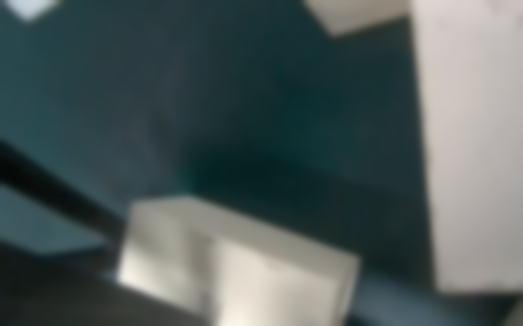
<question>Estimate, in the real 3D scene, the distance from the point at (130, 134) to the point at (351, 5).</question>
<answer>11.4 cm</answer>
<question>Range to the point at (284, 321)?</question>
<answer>10.7 cm</answer>
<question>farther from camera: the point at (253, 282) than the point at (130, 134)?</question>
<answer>no</answer>
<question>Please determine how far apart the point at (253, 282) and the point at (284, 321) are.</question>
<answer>1.4 cm</answer>
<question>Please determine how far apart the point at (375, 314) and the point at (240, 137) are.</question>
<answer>8.5 cm</answer>
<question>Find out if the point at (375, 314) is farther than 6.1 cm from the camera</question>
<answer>yes</answer>
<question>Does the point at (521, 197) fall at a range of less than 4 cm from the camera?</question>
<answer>no</answer>
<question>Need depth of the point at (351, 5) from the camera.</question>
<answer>12.8 cm</answer>
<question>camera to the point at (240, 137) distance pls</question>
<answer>16.1 cm</answer>
